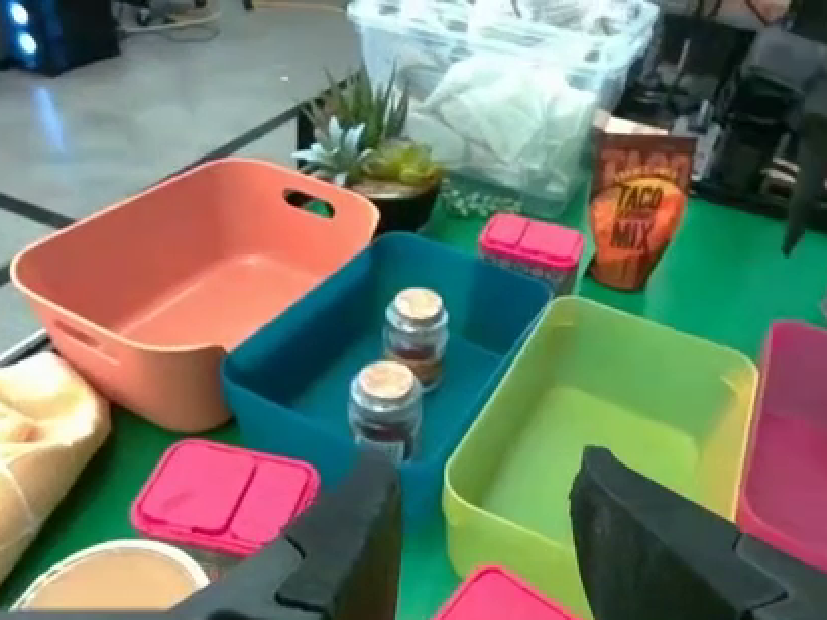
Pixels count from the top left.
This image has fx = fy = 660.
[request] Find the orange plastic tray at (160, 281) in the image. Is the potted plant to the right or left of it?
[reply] Right.
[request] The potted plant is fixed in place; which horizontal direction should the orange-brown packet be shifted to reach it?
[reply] Left.
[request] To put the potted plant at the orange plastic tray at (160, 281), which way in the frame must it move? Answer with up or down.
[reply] Down.
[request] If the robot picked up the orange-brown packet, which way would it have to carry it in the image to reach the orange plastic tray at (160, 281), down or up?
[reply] Down.
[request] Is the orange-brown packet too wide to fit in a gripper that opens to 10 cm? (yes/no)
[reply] No.
